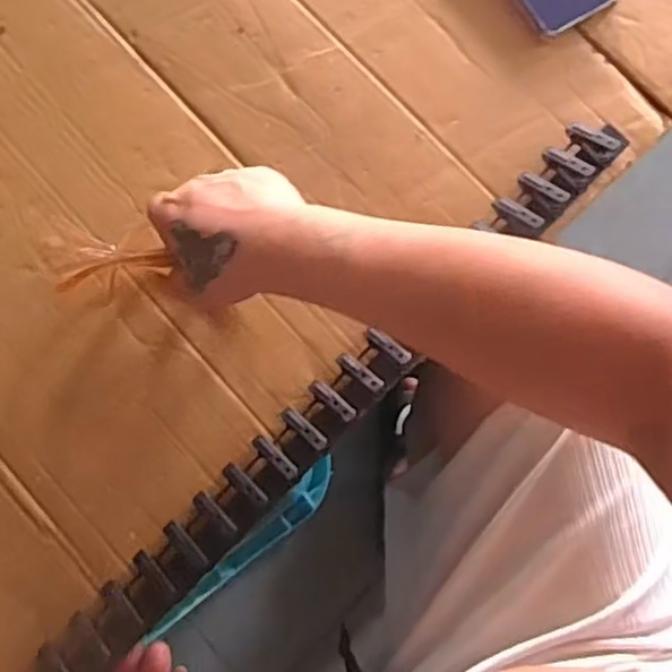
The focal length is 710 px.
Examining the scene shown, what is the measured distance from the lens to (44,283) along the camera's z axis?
52.6 cm

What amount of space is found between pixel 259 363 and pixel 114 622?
19.7 cm

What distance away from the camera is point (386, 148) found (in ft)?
1.803

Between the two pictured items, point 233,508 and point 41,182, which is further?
point 41,182

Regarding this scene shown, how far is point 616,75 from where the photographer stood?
1.858 feet

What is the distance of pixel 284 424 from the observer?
0.509m

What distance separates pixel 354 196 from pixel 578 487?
26.9 cm

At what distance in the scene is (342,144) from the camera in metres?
0.552

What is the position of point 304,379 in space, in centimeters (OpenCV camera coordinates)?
(-2.3, 3.2, 52.1)

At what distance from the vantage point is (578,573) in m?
0.508

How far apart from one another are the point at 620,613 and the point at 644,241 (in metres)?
0.585

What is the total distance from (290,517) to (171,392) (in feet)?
1.185

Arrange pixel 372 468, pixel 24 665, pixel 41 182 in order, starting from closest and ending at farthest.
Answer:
1. pixel 24 665
2. pixel 41 182
3. pixel 372 468

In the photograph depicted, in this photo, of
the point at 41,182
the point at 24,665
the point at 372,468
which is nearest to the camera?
the point at 24,665

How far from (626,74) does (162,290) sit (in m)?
0.398

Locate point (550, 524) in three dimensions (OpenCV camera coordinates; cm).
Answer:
(15.6, 13.7, 51.9)

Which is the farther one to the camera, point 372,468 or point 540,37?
point 372,468

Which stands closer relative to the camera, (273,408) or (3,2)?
(273,408)

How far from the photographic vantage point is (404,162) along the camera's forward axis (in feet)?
1.797

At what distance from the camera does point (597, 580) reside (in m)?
0.505

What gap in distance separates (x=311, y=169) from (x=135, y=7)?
199mm

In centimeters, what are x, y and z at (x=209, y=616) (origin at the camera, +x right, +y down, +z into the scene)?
(-15.0, 33.3, 85.1)

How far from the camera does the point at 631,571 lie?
0.507m
